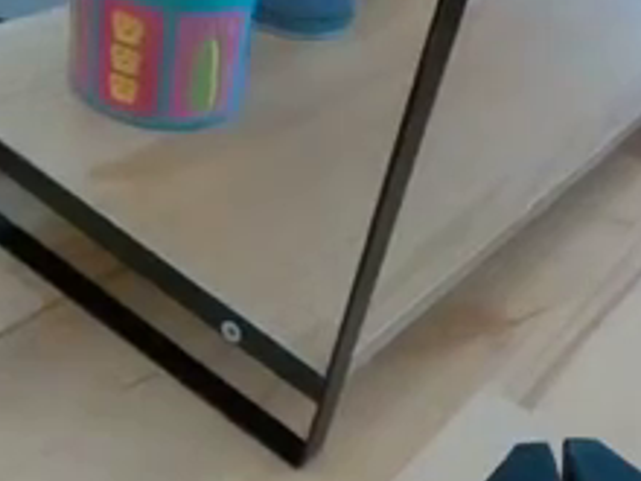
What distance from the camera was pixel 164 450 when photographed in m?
0.310

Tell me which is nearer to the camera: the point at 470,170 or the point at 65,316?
the point at 65,316

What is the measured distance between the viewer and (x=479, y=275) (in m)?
0.409

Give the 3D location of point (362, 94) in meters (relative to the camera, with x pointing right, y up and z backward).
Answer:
(0.020, 0.062, -0.414)

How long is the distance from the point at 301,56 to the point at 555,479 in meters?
0.351

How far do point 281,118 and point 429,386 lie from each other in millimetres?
121

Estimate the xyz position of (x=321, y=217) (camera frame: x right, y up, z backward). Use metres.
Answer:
(0.002, 0.008, -0.344)

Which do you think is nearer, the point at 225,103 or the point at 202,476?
the point at 202,476

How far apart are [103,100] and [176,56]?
1.35 inches

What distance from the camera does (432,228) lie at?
35.4 centimetres

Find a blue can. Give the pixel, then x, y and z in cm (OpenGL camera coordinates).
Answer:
[164, 10], at (-4.9, 7.5, -33.1)

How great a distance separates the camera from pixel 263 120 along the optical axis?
38.0cm

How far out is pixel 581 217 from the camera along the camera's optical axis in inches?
18.20

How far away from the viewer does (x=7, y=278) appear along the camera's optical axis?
1.159 feet

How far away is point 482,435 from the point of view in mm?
340

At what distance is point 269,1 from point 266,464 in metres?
0.209

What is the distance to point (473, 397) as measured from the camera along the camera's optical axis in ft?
1.160
